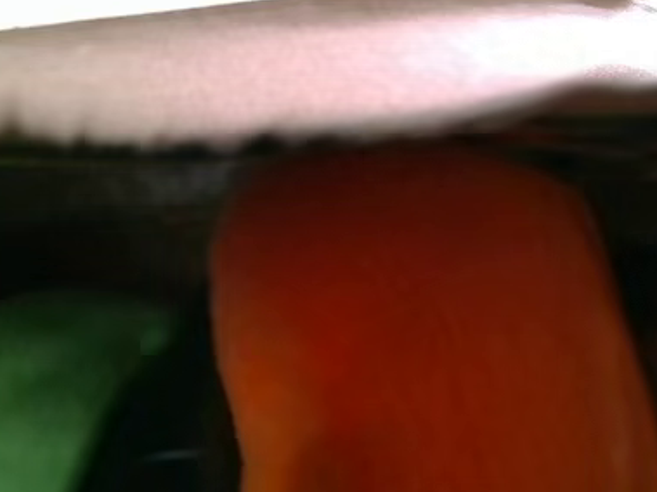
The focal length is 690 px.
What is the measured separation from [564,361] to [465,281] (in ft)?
0.046

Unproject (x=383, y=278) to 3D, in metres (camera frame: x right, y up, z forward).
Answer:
(0.006, -0.004, 0.078)

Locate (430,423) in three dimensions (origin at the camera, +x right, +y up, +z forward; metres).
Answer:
(0.011, -0.019, 0.072)

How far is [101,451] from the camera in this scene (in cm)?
7.2

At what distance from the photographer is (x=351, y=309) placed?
76mm

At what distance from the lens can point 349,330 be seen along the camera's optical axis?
76 millimetres

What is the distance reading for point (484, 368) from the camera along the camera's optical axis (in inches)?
2.93

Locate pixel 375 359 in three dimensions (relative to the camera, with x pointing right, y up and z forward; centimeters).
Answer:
(0.5, -1.2, 7.4)

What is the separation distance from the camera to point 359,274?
0.078m

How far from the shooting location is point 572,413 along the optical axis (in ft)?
0.244

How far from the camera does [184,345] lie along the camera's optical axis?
0.262 ft

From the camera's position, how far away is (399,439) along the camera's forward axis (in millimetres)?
72

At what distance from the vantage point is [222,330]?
80 mm
